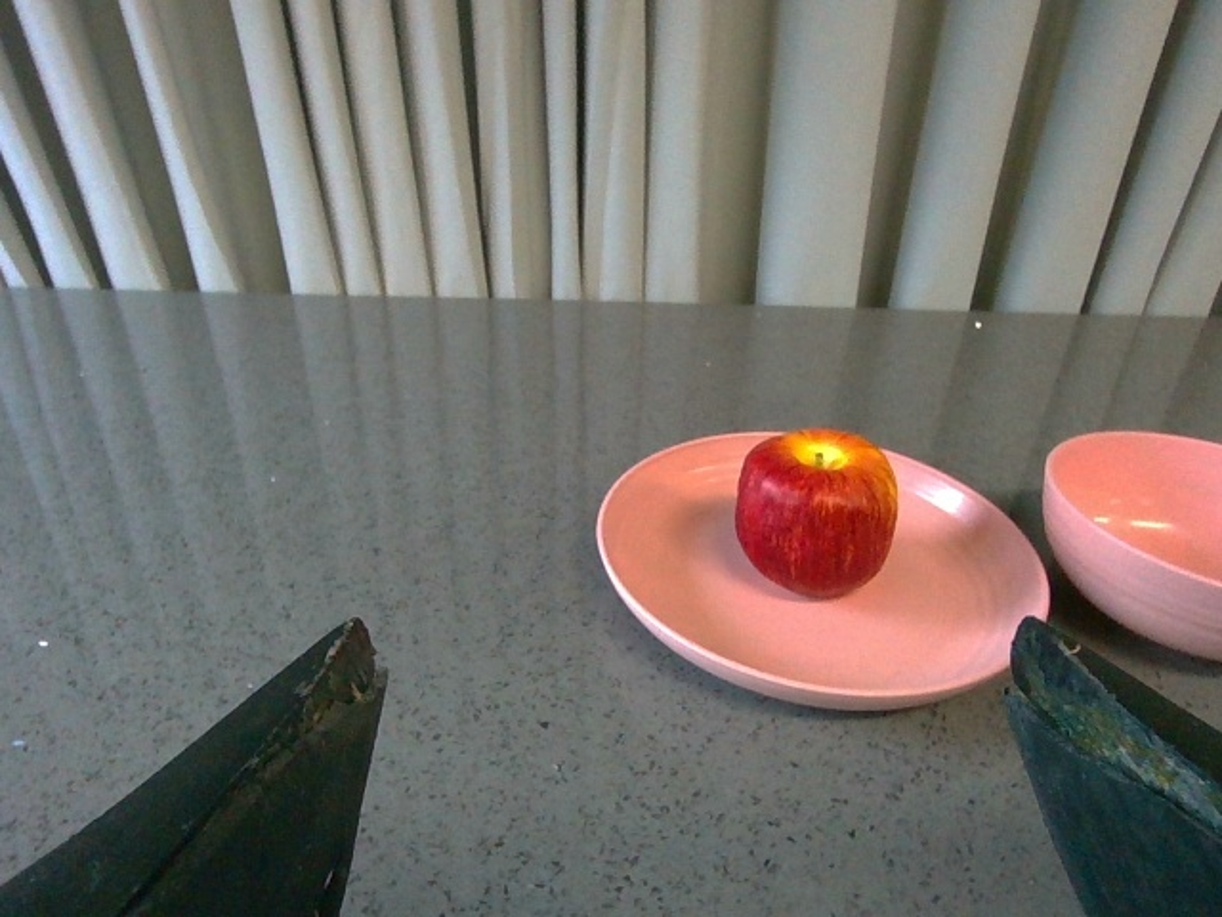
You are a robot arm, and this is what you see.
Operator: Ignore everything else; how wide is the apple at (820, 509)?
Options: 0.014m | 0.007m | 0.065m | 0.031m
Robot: 0.065m
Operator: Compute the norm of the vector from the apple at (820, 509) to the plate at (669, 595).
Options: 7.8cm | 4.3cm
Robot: 7.8cm
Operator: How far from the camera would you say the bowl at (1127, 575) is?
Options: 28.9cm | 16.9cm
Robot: 28.9cm
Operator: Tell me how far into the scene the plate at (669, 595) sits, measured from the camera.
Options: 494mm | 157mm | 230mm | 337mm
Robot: 337mm
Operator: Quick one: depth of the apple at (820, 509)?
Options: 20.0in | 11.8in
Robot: 11.8in
